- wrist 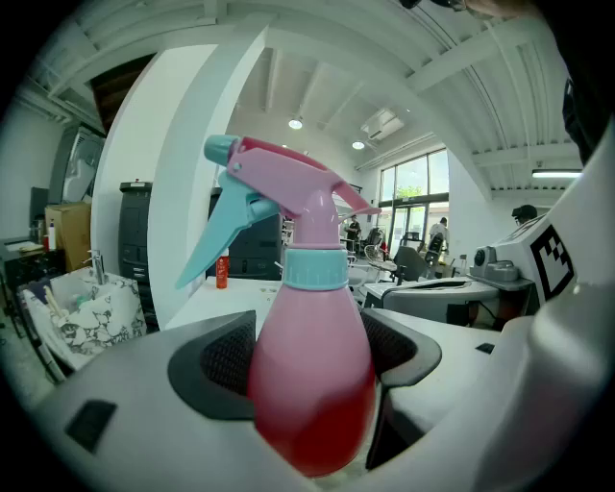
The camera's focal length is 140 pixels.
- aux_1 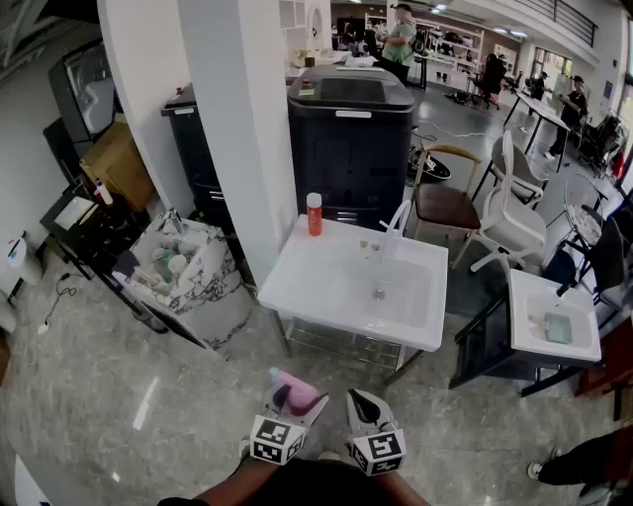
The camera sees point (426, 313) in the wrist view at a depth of 9 centimeters.
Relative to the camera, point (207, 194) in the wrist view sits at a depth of 65 centimeters.
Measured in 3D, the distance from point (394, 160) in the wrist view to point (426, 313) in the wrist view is 706 centimeters.
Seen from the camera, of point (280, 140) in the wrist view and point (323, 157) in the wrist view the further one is point (323, 157) in the wrist view.
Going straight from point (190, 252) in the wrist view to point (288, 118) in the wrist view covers 689 centimeters.
